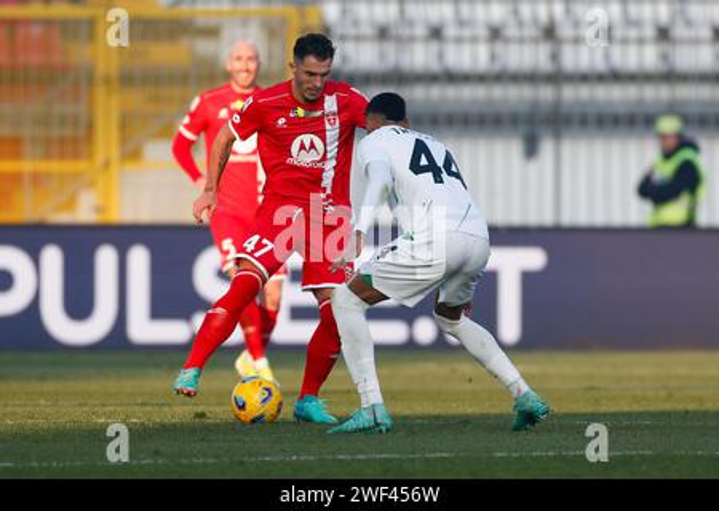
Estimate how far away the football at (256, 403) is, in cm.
1982.8
